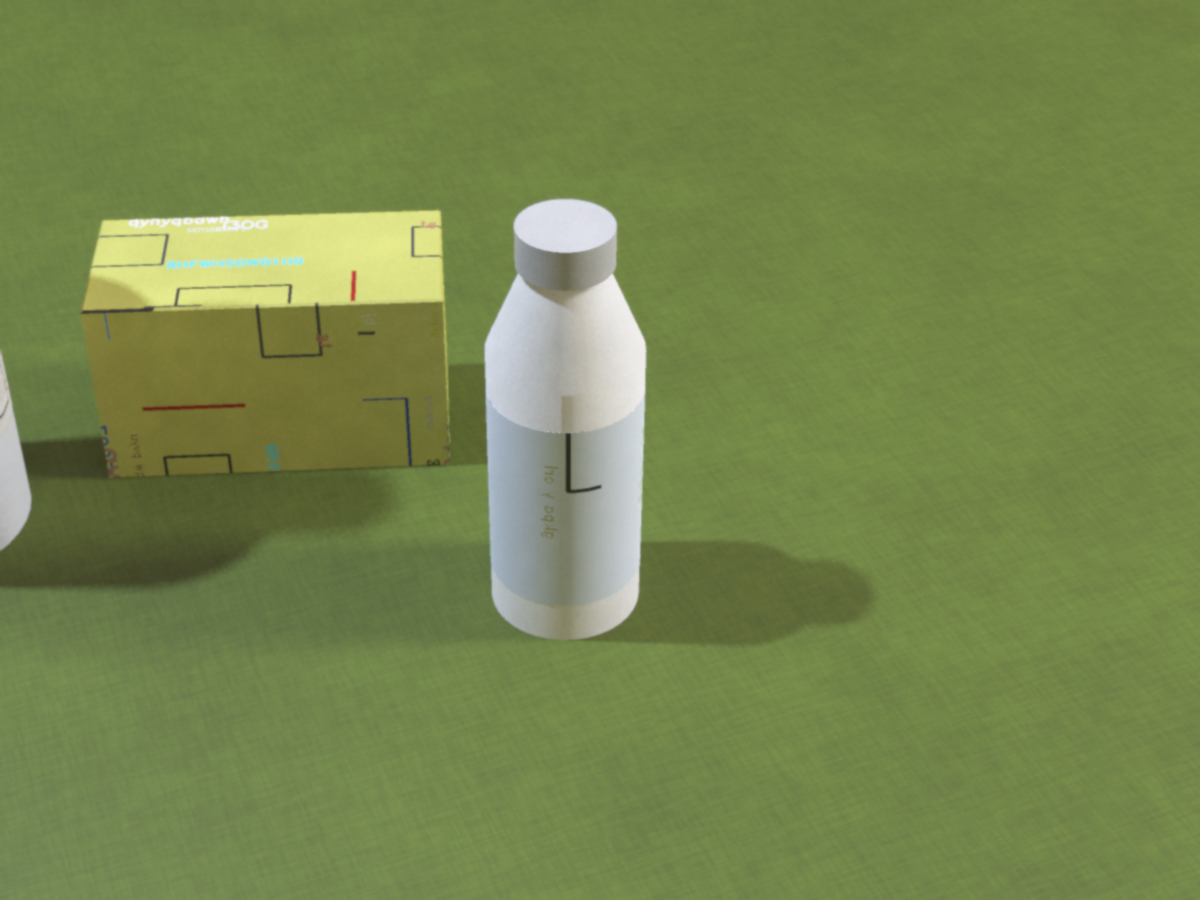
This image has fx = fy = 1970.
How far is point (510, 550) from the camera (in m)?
0.629
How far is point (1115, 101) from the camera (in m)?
0.946
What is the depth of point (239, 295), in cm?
67.2
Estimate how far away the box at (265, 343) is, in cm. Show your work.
Real span ≈ 12.2 cm
Edges: (87, 350), (445, 336)
Span in pixels = √((445 − 87)² + (350 − 336)²) = 358 px
Depth = focal length × real span ÷ span in pixels = 1970 × 12.2 ÷ 358 = 67.1 cm
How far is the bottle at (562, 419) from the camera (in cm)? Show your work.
Real span ≈ 4.8 cm
Edges: (487, 419), (643, 419)
Span in pixels = 643 − 487 = 156 px
Depth = focal length × real span ÷ span in pixels = 1970 × 4.8 ÷ 156 = 60.6 cm
